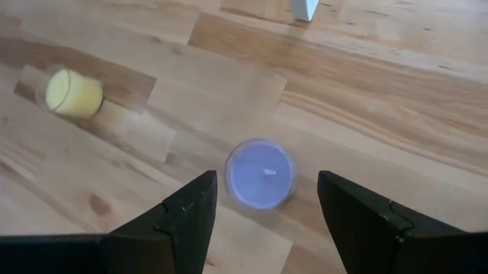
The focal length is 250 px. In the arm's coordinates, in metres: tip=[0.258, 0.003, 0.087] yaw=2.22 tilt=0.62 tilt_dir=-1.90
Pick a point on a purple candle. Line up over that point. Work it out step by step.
Purple candle: at (260, 174)
Where the gripper would land: (307, 177)
Error right in the picture: about -0.028 m
Error up in the picture: about 0.003 m
Picture right, in the arm's axes = (cos(yaw), sin(yaw)) = (cos(2.22), sin(2.22)) = (-0.605, 0.797)
Picture up, in the arm's axes = (-sin(yaw), cos(yaw)) = (-0.797, -0.605)
Move = error right * picture right + error up * picture up = -0.028 * (-0.605, 0.797) + 0.003 * (-0.797, -0.605) = (0.015, -0.024) m
Target = tip + move = (0.258, 0.003) + (0.015, -0.024) = (0.273, -0.021) m
Length of the move = sqrt(0.015^2 + (-0.024)^2) = 0.028 m
Lined up already (within 0.02 m)? 0.028 >= 0.02, so no
